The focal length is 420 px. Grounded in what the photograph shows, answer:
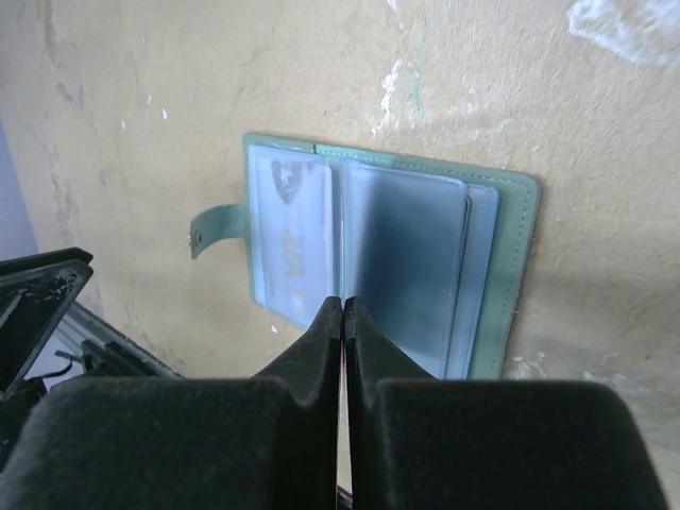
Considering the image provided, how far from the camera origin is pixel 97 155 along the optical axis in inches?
15.08

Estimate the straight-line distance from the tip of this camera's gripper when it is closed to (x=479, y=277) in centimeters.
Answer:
5.0

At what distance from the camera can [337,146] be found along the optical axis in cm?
19.0

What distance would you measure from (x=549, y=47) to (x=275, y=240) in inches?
6.03

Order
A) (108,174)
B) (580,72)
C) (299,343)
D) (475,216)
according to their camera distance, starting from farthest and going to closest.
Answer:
(108,174) > (475,216) > (580,72) > (299,343)

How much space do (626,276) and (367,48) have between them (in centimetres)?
12.5

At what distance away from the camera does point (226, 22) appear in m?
0.217

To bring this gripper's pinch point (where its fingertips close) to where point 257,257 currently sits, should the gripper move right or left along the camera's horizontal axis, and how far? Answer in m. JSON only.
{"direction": "left", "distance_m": 0.051}

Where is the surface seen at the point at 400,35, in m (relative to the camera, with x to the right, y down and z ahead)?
(0.020, -0.085, 0.156)

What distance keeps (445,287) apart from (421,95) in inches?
2.90

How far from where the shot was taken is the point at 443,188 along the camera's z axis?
0.148 meters

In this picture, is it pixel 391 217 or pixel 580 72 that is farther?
pixel 391 217

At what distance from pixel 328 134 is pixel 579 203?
0.359ft

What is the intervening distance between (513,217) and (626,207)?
0.106 feet

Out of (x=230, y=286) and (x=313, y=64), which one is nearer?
(x=313, y=64)

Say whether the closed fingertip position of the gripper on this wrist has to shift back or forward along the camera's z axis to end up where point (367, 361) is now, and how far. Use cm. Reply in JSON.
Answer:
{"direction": "back", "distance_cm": 6.2}

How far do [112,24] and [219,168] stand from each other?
151 mm

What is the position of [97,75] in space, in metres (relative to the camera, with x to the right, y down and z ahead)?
(-0.204, -0.151, 0.337)

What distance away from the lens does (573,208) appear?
0.133 meters

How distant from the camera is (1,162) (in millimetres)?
608

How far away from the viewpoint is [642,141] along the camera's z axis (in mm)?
116

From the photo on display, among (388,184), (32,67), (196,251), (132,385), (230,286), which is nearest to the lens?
(132,385)

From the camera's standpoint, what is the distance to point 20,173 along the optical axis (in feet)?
1.931

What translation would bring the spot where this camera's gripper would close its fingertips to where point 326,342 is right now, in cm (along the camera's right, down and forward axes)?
(-0.4, 0.4, -5.0)

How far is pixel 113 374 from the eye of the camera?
1.625 feet

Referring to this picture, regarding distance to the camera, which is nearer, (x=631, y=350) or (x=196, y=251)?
(x=631, y=350)

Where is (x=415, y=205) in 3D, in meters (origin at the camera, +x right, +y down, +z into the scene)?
(0.026, -0.021, 0.160)
